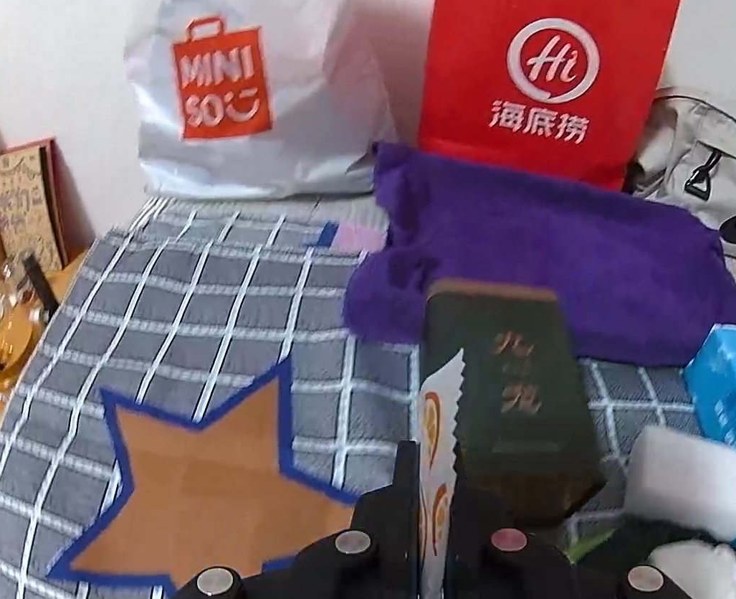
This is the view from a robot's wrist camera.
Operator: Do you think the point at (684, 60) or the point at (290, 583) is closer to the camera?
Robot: The point at (290, 583).
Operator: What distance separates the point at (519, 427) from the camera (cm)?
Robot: Approximately 17.4 cm.
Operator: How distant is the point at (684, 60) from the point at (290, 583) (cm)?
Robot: Approximately 63.4 cm.
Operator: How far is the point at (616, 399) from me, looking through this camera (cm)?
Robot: Approximately 25.7 cm.
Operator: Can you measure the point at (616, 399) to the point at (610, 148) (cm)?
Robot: Approximately 27.1 cm.
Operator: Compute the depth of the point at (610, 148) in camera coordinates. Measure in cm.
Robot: Approximately 38.4 cm.
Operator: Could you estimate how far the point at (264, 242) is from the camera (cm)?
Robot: Approximately 35.8 cm.
